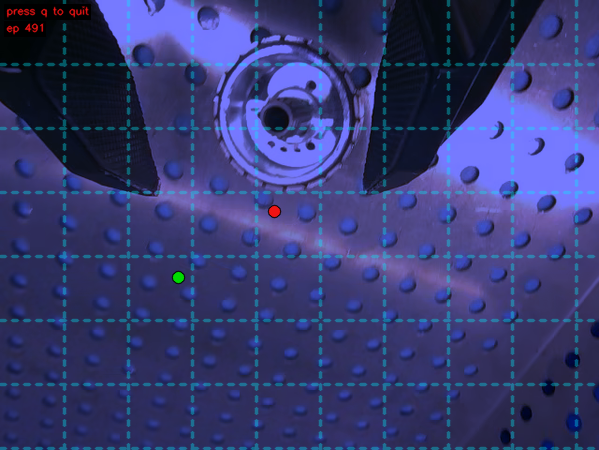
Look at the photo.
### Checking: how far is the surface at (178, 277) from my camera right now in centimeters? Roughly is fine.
about 15 cm

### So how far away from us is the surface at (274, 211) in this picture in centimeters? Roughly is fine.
about 13 cm

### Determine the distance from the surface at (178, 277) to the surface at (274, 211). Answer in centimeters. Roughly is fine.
about 5 cm

